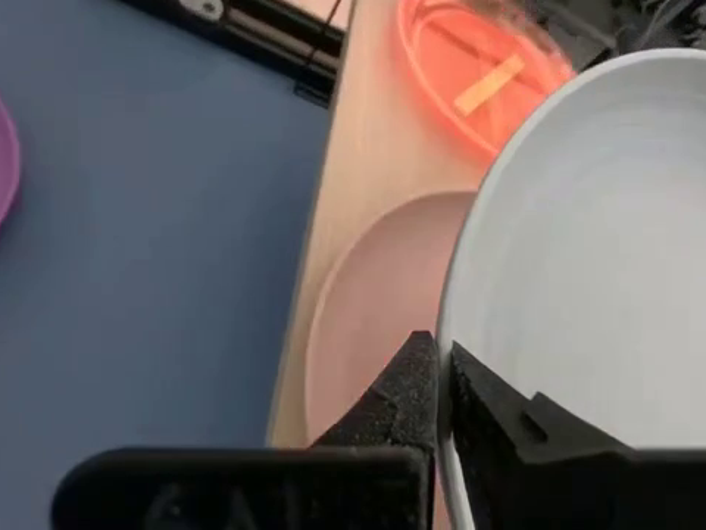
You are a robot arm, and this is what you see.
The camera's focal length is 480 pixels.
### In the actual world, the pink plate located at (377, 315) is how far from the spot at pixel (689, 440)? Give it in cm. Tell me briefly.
From the pink plate located at (377, 315) to the spot at pixel (689, 440) it is 11.6 cm.

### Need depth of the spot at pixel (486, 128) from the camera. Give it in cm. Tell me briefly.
The spot at pixel (486, 128) is at a depth of 27.8 cm.

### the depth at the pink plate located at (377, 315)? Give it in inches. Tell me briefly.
The pink plate located at (377, 315) sits 7.8 in from the camera.

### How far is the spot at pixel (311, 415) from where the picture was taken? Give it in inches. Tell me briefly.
The spot at pixel (311, 415) is at a depth of 6.6 in.

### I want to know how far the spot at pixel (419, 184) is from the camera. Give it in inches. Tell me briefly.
In this image, the depth of the spot at pixel (419, 184) is roughly 9.5 in.

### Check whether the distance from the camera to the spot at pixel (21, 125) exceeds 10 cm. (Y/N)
Y

